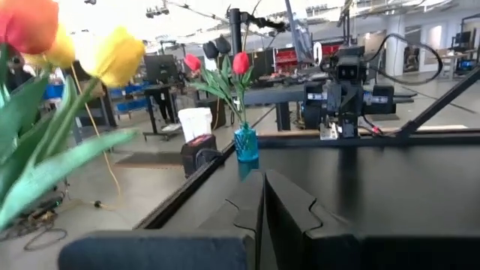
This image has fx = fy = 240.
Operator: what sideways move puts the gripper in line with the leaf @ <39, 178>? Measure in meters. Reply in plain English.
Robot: Compared with the fingertips, the leaf @ <39, 178> sits off to the side by 0.15 meters to the left.
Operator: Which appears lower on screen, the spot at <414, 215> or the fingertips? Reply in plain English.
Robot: In the picture, the spot at <414, 215> appears lower than the fingertips.
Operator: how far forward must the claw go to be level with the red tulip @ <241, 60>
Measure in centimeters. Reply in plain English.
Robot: In the pointing direction, the distance still to close between the jaws and the red tulip @ <241, 60> is 44 centimeters.
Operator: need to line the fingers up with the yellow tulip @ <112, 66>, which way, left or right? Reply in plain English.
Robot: With the gripper as reference, the yellow tulip @ <112, 66> sits to the left.
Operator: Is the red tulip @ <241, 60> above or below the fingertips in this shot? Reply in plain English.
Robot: The red tulip @ <241, 60> appears above the fingertips in the shot.
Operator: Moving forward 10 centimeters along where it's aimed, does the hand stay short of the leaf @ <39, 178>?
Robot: no
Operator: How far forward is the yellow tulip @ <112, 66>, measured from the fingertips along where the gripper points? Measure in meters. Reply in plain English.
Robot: In the gripper's forward direction, the gap from the tips to the yellow tulip @ <112, 66> measures 0.09 meters.
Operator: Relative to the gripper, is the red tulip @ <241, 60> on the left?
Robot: yes
